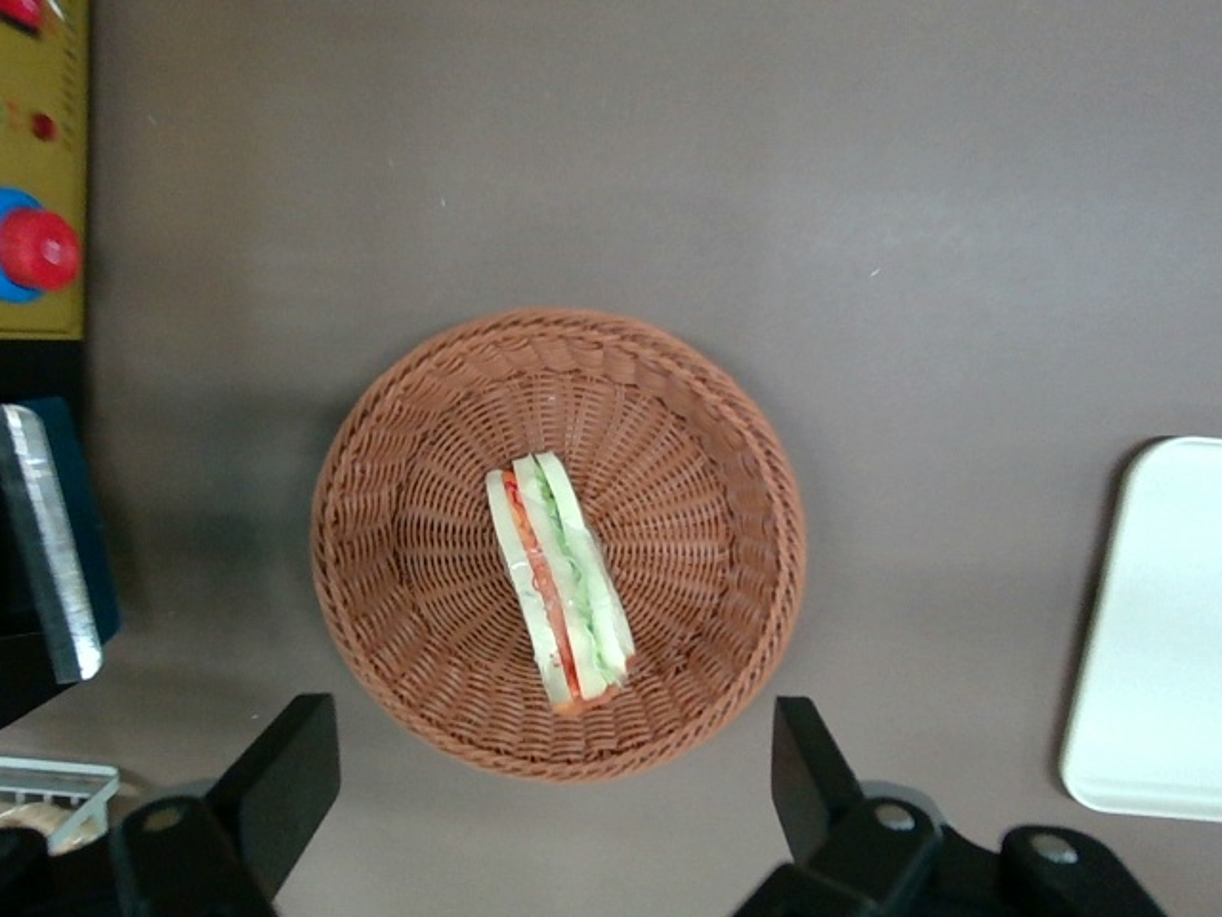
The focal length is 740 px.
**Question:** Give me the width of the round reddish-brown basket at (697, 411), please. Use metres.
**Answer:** Approx. 0.291 metres.

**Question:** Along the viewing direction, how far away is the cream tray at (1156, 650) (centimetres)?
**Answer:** Approx. 49.1 centimetres.

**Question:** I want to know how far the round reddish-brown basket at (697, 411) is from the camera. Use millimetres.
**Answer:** Approx. 440 millimetres.

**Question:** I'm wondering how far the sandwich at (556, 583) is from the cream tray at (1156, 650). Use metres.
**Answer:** Approx. 0.406 metres.

